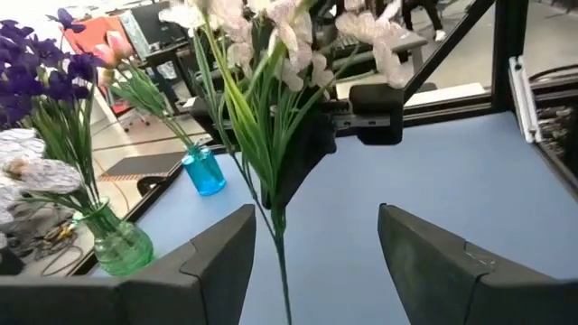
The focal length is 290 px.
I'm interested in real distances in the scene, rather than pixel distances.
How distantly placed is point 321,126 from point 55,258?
2721 millimetres

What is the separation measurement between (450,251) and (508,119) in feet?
1.971

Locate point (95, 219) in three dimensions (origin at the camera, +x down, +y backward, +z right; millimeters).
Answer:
(77, -405, -275)

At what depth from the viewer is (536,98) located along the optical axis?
55.7 cm

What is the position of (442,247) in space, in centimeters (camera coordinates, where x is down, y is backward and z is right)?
(2.0, -7.0, 3.6)

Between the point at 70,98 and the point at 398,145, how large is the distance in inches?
20.42

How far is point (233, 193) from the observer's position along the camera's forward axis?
1.936ft

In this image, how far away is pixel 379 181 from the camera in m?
0.489

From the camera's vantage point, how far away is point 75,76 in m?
0.329

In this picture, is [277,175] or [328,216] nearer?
[277,175]

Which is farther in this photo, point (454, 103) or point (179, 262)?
point (454, 103)

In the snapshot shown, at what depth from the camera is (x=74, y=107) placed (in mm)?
341

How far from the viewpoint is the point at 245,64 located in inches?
7.51

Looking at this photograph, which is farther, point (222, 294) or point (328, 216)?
point (328, 216)

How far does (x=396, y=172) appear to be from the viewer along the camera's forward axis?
1.627 feet

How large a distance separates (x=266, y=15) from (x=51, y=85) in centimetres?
28.8

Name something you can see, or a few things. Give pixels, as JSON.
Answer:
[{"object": "sprig", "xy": [270, 107]}]

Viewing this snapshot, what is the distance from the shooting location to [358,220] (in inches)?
16.82
